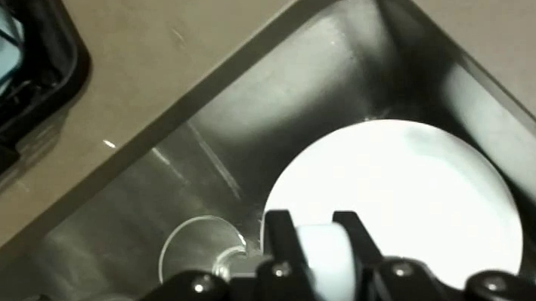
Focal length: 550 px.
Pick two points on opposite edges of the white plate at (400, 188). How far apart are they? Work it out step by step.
Actual size ~ 14.9 cm
Edge pixels: (303, 151), (522, 238)
Size in pixels = sqrt((522 - 303)**2 + (238 - 151)**2) = 236 px
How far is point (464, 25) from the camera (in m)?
0.258
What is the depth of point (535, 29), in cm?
24.2
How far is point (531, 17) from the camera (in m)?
0.245
